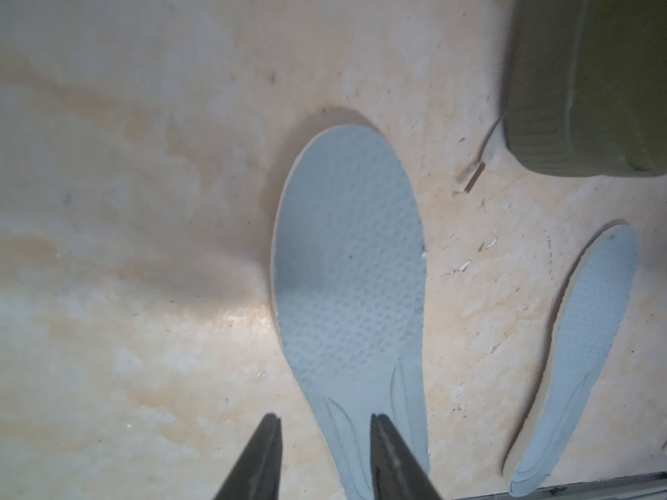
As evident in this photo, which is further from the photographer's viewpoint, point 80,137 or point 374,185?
point 374,185

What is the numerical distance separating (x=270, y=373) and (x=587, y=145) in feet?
0.554

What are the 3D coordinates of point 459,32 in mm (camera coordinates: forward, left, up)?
(127, -53, 87)

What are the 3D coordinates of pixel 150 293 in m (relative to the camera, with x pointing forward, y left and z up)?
(0.106, 0.073, -0.017)

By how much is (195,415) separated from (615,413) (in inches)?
17.10

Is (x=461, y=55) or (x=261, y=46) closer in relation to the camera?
(x=261, y=46)

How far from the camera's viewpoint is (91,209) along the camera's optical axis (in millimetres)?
91

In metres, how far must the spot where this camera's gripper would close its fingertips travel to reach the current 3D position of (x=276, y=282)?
0.054

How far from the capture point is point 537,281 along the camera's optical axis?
0.651 ft

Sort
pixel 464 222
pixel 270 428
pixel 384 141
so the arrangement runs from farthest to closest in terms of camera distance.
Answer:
pixel 464 222 → pixel 384 141 → pixel 270 428

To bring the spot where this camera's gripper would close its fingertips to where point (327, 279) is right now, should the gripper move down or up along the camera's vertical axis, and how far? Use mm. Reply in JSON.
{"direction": "up", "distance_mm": 40}

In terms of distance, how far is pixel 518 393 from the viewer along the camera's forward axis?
23.3cm

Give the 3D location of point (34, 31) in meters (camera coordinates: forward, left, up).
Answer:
(0.076, 0.085, 0.058)

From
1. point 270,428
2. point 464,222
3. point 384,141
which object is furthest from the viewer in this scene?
point 464,222

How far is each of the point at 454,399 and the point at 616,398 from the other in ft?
0.795

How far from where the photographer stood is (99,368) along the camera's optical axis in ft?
0.347

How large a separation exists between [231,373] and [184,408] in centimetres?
2.6

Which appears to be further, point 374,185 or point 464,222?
point 464,222

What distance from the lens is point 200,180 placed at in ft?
0.336

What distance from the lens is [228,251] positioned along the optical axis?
11.3cm

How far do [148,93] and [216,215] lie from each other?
43 mm

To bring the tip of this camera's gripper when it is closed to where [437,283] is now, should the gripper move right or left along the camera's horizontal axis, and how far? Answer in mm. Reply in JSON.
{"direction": "right", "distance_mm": 65}

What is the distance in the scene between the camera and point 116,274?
100 mm

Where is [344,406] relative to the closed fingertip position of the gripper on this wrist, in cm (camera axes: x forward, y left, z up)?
(6.8, -1.3, -3.2)

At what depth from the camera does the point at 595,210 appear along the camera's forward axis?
198mm

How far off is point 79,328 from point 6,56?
8.3 centimetres

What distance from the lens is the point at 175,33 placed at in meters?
0.089
